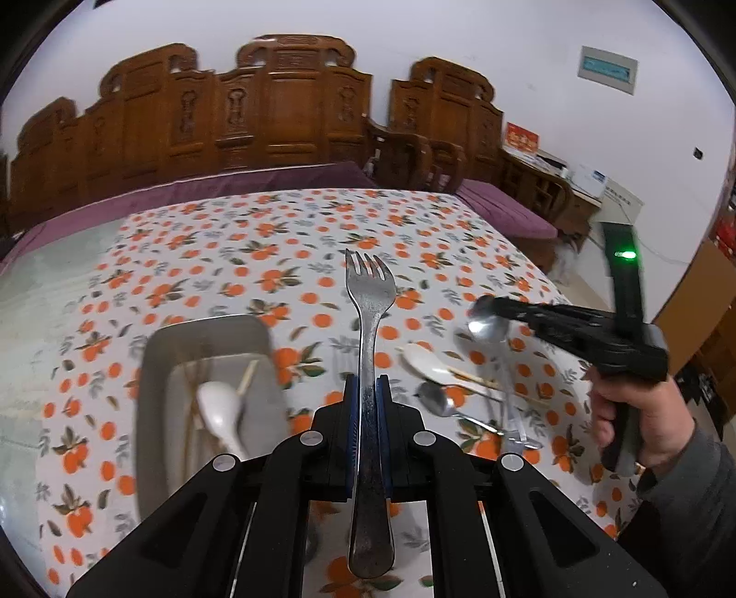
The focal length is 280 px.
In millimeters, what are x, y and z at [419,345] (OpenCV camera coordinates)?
(53, 33, 286)

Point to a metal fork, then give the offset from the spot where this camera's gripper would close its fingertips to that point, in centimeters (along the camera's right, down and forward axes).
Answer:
(369, 322), offset (0.1, -3.0, 2.9)

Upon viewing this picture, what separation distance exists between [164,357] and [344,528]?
220 millimetres

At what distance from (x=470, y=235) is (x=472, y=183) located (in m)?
0.90

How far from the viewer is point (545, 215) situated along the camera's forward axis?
1.12 m

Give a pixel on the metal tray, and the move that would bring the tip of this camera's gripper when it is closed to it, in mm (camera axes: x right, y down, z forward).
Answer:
(152, 368), offset (-192, 15, 66)

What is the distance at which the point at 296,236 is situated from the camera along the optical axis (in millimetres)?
441

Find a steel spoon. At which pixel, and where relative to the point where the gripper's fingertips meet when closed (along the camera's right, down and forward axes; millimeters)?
(487,328), offset (122, -19, 138)

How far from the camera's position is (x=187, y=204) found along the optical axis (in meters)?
0.49

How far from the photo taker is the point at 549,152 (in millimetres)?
1370

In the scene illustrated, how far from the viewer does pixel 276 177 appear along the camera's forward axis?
93.0cm

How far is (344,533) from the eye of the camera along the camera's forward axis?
0.17m

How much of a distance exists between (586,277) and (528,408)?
173.1 cm

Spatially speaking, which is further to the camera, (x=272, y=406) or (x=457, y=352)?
(x=457, y=352)

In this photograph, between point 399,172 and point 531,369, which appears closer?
point 531,369

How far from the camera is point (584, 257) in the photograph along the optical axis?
141.0cm

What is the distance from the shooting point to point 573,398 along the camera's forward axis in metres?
0.28

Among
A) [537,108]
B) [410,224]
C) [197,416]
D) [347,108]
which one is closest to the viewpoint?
[197,416]

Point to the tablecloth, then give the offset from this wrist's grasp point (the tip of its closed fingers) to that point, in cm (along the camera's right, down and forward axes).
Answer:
(275,239), offset (-14.7, -15.2, 29.6)

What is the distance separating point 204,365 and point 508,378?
33.1 cm

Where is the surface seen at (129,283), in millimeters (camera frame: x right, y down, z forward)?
(-352, -44, 308)
